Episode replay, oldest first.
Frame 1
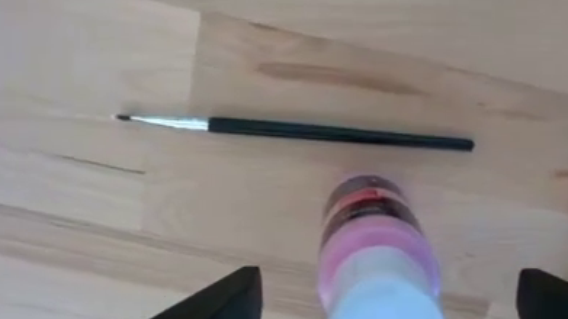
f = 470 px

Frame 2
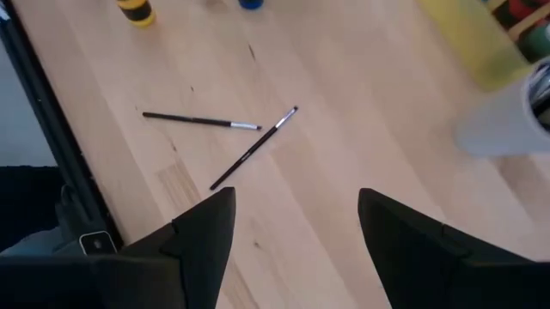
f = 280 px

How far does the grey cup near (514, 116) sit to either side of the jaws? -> Roughly 8.2 inches to the right.
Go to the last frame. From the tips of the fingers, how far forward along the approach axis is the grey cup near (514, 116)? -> 6.0 inches in the pointing direction.
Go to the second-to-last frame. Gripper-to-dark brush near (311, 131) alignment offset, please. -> Correction is 1.0 inches to the left and 0.7 inches up.
